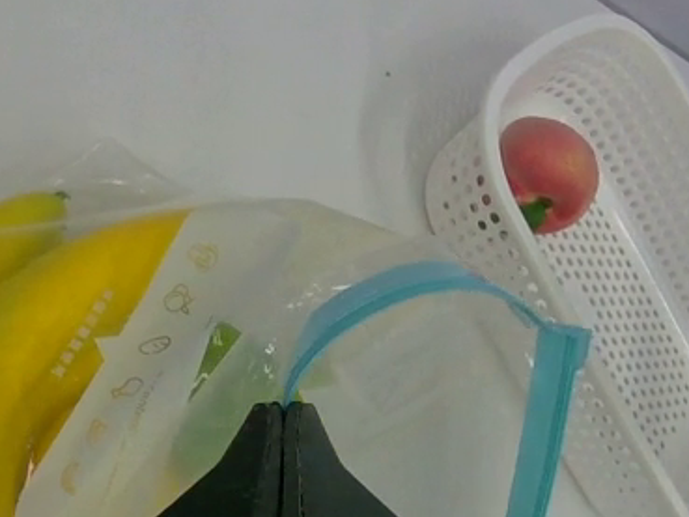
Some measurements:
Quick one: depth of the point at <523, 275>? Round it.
0.43 meters.
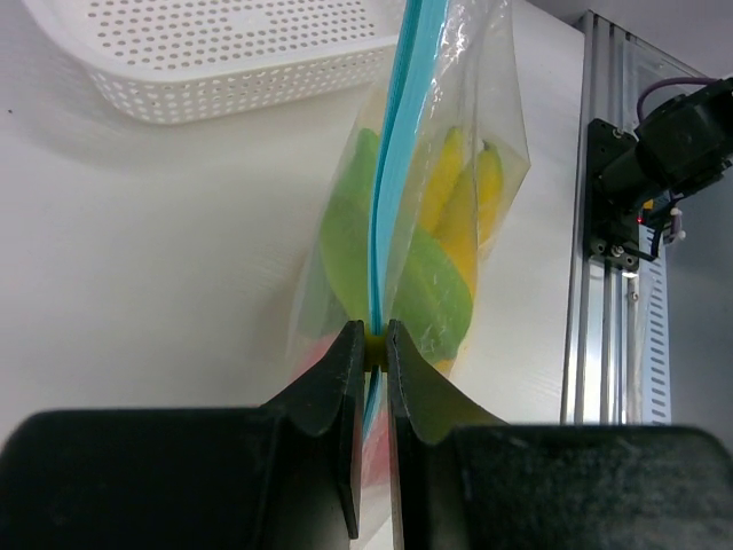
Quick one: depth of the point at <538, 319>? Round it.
0.44 meters.
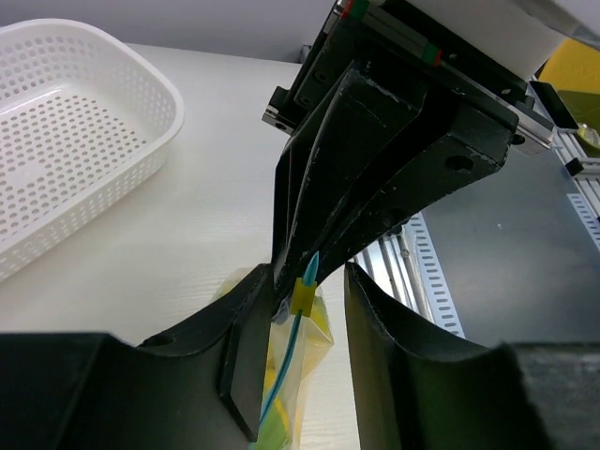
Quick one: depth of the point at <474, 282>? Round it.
0.54 meters.
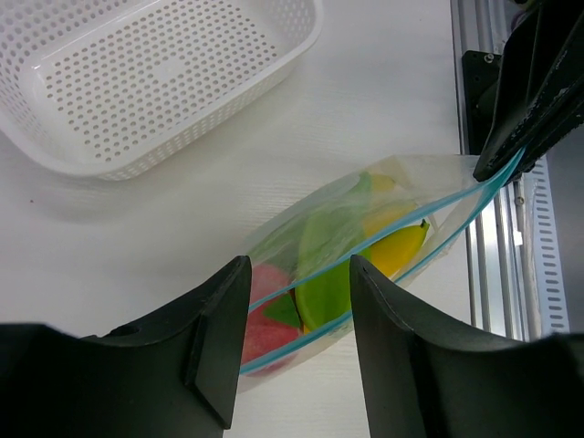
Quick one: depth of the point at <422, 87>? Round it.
0.51 meters.
